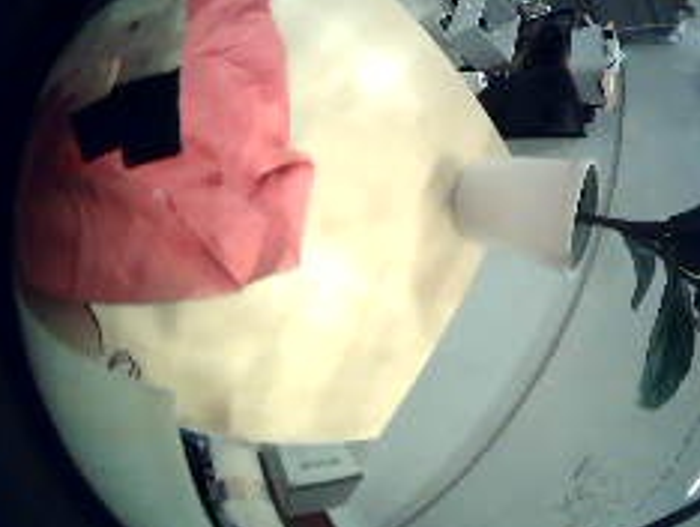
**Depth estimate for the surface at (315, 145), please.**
About 26 cm.

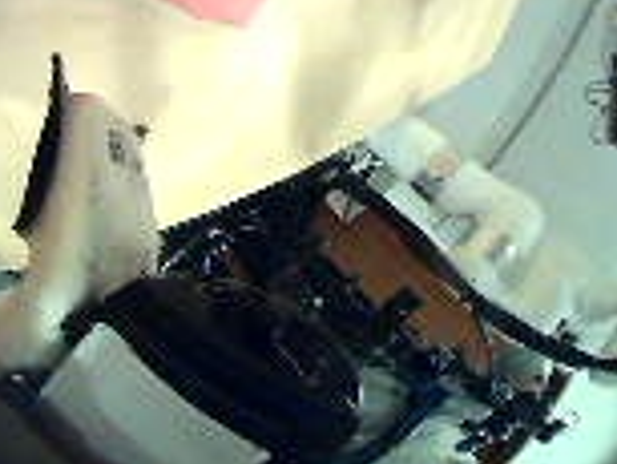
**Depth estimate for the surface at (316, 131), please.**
About 32 cm.

